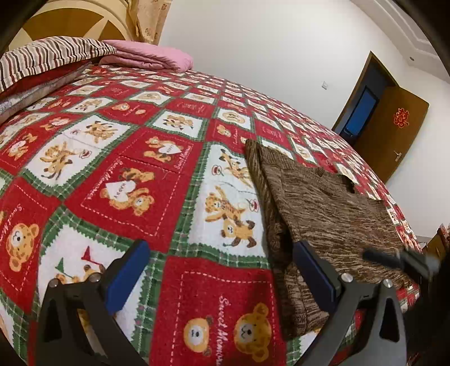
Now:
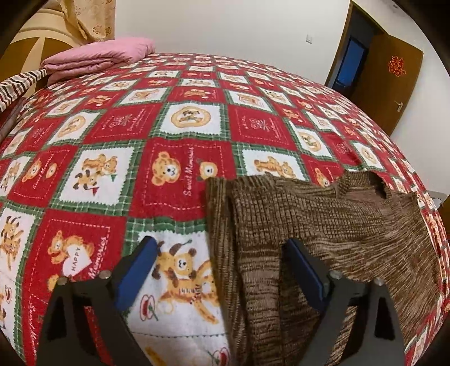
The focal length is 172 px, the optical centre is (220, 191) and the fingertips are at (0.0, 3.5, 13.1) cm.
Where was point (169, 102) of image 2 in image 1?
[219, 106]
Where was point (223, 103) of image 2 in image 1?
[251, 117]
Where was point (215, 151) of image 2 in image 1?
[248, 135]
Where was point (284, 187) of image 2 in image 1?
[285, 157]
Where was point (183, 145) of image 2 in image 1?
[232, 126]
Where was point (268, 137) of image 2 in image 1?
[276, 139]
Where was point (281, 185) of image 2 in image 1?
[284, 156]
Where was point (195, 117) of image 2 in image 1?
[236, 118]
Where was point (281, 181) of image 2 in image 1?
[283, 155]
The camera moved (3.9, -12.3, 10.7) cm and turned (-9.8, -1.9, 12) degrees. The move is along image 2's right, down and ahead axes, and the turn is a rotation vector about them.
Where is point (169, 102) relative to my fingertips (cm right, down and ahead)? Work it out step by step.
In image 1: (219, 106)
Lens distortion: noticeable, but triangulation still works here
Corrected for the turn = (219, 106) rotated by (9.8, 1.9, -12) degrees = (202, 68)
Shift in y = 68 - 102 = -34 px
Pixels from centre = 68 - 191 = -123 px
Depth = (focal length * move down - pixels from centre * move ahead) / shift = (172 * (-12.3) - (-123) * 10.7) / (-34) = (-2115.6 - (-1316.1)) / (-34) = -799.5 / (-34) = 23.5 cm
Right of the camera ~ -7.9 cm
Down from the camera ~ -13.9 cm
Offset = (right, down, depth) - fingertips = (-7.9, -13.9, 23.5) - (0.0, 3.5, 13.1) = (-7.9, -17.4, 10.4) cm
Is that point where the fingertips would close? no
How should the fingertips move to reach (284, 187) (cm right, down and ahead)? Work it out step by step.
In image 1: (285, 157)
Lens distortion: too large to triangulate
Depth ~ 14.4 cm
Right of the camera ~ 5.7 cm
Down from the camera ~ -0.3 cm
Offset = (right, down, depth) - fingertips = (5.7, -0.3, 14.4) - (0.0, 3.5, 13.1) = (5.7, -3.8, 1.3) cm
Is that point where the fingertips would close? no
